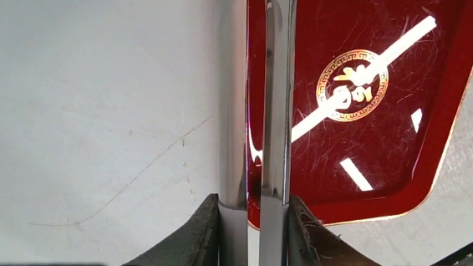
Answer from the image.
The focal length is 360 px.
Prompt: To centre the round gold emblem in the next shot, should the wrist yaw left or right? Answer in JSON.
Response: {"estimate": "right"}

Prompt: If this image were displayed normally, would the round gold emblem show up on the left or right half? Answer in JSON.
Response: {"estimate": "right"}

